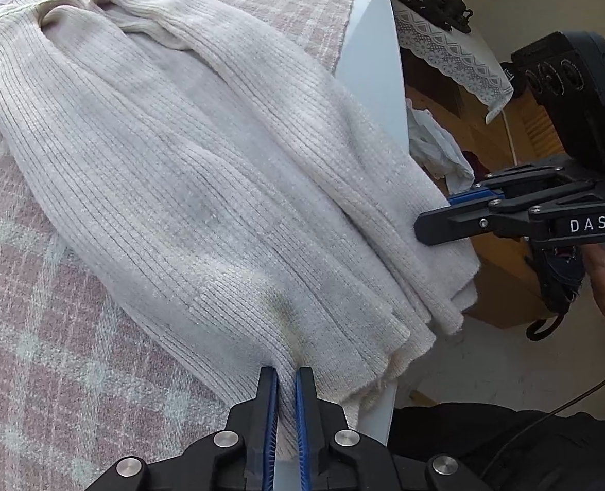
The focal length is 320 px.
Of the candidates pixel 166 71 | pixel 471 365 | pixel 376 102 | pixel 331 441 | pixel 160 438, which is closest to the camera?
pixel 331 441

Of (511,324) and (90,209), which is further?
(511,324)

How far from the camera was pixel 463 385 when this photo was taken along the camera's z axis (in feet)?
3.328

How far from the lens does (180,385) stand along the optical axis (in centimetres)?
10.8

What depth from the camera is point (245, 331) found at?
111 mm

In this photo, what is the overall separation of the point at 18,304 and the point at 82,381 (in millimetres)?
46

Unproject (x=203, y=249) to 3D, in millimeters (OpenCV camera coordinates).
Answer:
(-39, 1, 122)

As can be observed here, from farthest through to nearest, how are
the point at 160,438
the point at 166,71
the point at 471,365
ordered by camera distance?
the point at 471,365 > the point at 166,71 > the point at 160,438

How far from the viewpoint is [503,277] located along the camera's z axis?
85.0 centimetres

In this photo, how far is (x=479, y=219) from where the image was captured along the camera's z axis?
14.1 cm

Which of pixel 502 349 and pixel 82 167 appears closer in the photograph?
pixel 82 167

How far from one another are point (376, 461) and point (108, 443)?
0.101 m

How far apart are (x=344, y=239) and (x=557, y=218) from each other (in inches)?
4.23

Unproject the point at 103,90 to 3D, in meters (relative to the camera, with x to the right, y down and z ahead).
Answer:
(-0.099, -0.084, 0.125)

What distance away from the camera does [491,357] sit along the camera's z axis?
1115mm

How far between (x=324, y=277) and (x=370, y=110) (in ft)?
0.468

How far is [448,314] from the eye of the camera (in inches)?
6.21

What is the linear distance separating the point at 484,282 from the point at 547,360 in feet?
3.234

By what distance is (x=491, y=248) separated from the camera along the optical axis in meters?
0.824

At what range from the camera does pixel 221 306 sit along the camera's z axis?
0.367ft

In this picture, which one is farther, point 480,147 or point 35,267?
point 480,147

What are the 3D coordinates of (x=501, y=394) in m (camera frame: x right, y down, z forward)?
(0.887, 0.608, 1.074)

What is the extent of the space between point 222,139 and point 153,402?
12.3 cm
